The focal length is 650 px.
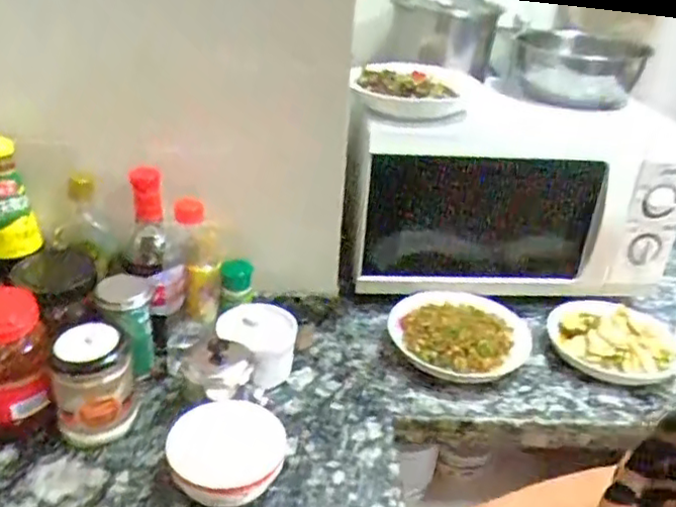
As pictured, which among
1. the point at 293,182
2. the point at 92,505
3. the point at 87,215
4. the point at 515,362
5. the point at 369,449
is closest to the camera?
the point at 92,505

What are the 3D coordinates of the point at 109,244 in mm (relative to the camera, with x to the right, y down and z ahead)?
(-289, -11, 824)

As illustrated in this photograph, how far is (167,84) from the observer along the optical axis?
1039mm

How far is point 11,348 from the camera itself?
2.233 ft

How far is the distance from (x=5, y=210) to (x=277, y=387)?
1.271 feet

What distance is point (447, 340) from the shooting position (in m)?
0.910

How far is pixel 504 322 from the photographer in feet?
3.143

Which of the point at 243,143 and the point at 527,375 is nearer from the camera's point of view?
the point at 527,375

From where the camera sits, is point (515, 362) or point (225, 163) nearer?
point (515, 362)

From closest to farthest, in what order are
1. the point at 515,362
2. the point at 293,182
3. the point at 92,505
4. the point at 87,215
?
the point at 92,505, the point at 87,215, the point at 515,362, the point at 293,182

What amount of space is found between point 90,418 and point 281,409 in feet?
0.722

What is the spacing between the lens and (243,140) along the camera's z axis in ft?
3.366

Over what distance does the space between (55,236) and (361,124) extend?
0.441 meters

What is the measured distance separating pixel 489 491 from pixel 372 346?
1.462 ft

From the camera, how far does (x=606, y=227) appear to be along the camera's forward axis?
923 millimetres

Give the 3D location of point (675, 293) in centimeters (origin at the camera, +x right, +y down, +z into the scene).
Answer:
(57.4, 6.8, 110.7)

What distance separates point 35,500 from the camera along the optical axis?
650 millimetres

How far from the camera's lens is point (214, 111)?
3.364ft

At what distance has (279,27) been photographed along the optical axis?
2.691ft

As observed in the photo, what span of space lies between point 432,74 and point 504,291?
37.1 centimetres

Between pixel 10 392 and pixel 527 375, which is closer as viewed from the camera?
pixel 10 392

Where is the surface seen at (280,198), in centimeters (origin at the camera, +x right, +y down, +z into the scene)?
(-9.6, -9.2, 108.4)

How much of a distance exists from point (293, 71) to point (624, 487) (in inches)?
25.53
